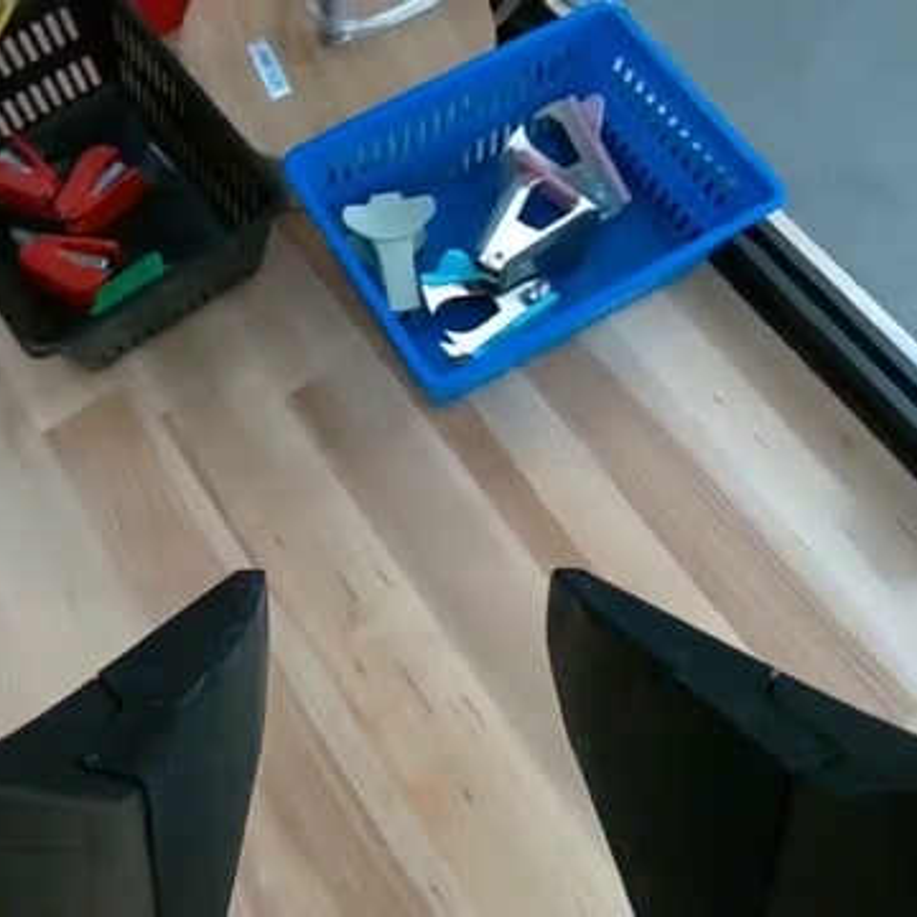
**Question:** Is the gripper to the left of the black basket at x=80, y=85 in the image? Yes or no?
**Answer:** No.

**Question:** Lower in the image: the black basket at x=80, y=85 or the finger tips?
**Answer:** The finger tips.

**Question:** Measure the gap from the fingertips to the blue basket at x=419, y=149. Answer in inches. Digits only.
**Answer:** 10.8

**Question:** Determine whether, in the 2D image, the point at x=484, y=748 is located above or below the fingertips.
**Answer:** Below.

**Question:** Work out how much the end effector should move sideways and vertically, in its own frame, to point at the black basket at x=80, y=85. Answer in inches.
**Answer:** left by 5.2; up by 3.3

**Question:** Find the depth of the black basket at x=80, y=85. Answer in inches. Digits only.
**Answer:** 14.9

